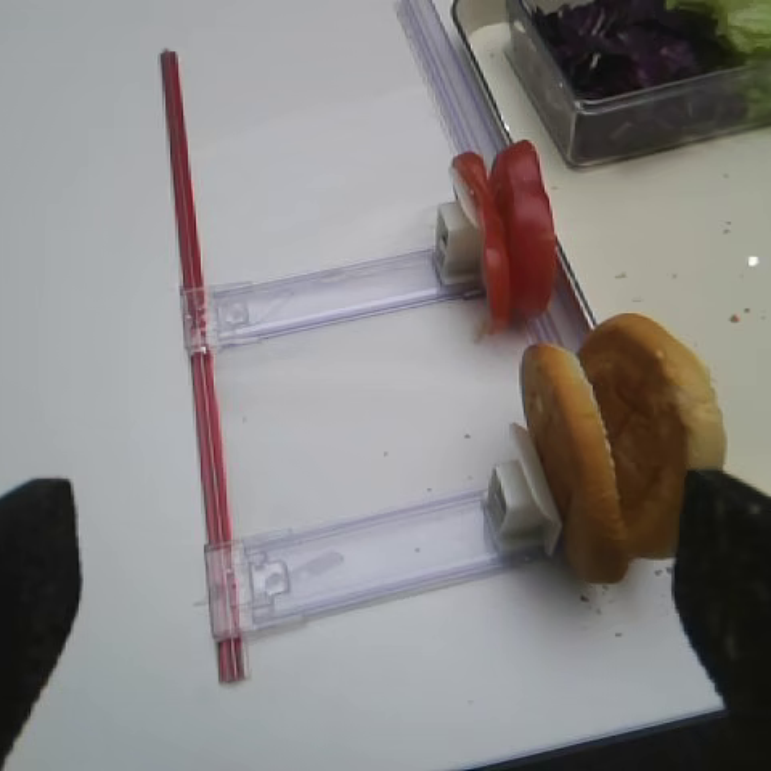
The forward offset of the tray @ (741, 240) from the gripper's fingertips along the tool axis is 0.294 metres.
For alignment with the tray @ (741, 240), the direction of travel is right.
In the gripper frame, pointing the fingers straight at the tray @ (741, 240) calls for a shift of 0.191 metres right and 0.027 metres down.
